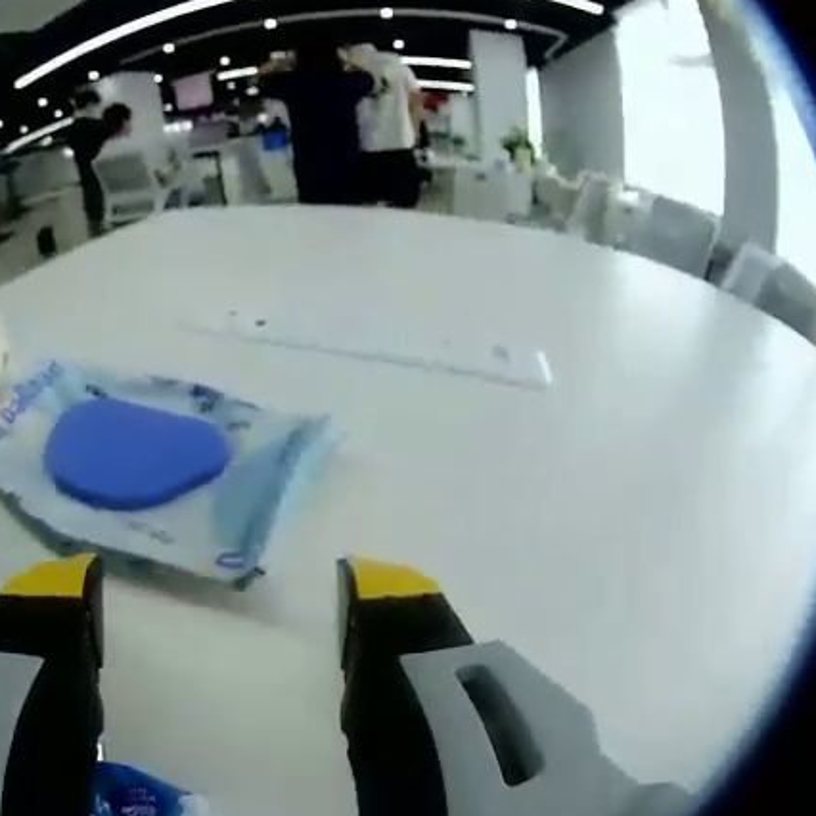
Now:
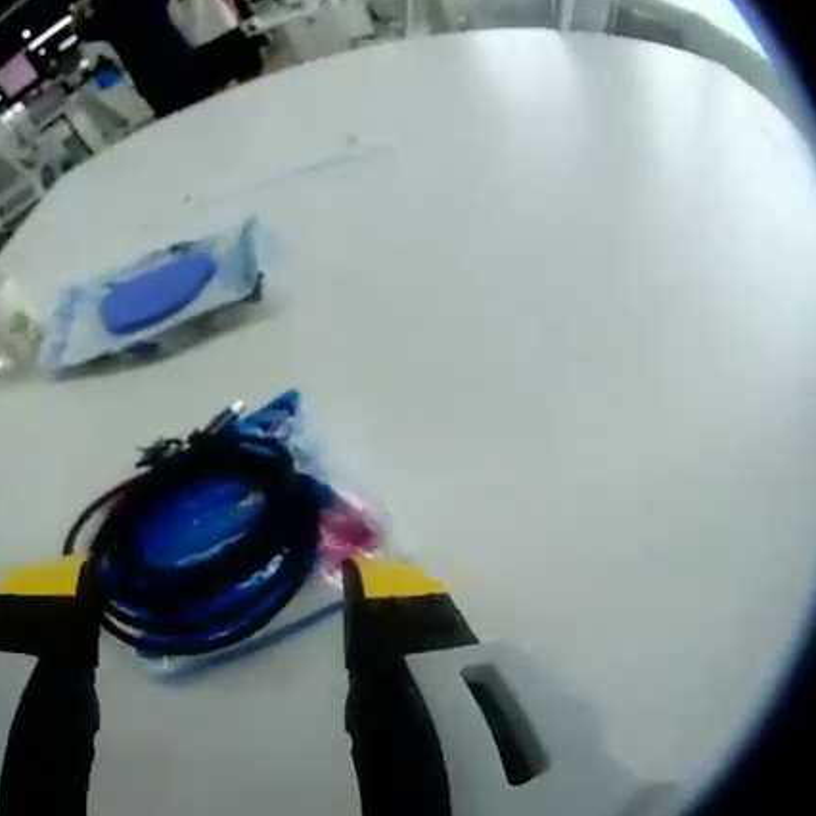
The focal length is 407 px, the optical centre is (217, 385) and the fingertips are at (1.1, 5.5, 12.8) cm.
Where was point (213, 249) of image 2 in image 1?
[239, 434]
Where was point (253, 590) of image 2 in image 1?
out of view
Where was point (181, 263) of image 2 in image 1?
[189, 427]
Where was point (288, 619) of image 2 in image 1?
out of view
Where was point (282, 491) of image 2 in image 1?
out of view
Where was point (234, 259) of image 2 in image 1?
[254, 476]
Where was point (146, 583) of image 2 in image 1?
out of view
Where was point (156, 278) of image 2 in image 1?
[147, 429]
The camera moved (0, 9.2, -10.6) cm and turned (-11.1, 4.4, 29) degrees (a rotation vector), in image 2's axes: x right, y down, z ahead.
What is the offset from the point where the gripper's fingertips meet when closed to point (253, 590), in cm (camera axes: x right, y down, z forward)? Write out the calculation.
Same point in image 1: out of view, so can't triangulate
Estimated depth: about 13.6 cm
Right of the camera: about 1.3 cm
Down from the camera: about 7.6 cm
Offset = (right, down, depth) - fingertips = (1.3, 7.6, 13.6) - (1.1, 5.5, 12.8) = (0.2, 2.1, 0.8) cm
Between the fingers? no
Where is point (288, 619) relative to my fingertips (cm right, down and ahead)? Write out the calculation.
Same point in image 1: out of view, so can't triangulate
Estimated depth: about 14.6 cm
Right of the camera: about 2.9 cm
Down from the camera: about 9.7 cm
Offset = (right, down, depth) - fingertips = (2.9, 9.7, 14.6) - (1.1, 5.5, 12.8) = (1.8, 4.2, 1.8) cm
Between the fingers? no
